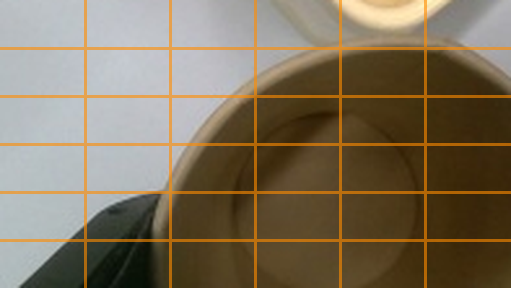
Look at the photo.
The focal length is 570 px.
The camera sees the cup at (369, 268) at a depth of 0.15 meters.
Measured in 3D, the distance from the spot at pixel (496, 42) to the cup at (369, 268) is 0.27 meters.
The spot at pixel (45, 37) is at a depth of 0.36 meters.
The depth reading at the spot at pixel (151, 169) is 0.36 meters.
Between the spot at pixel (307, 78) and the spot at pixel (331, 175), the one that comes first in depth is the spot at pixel (307, 78).
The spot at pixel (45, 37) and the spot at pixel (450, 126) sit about 0.31 meters from each other.
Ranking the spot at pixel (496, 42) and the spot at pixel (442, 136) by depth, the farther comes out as the spot at pixel (496, 42).
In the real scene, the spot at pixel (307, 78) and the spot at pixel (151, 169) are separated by 0.29 meters, point to point.
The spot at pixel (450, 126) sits 0.10 meters from the camera.
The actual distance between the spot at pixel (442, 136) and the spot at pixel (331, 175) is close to 0.05 meters.
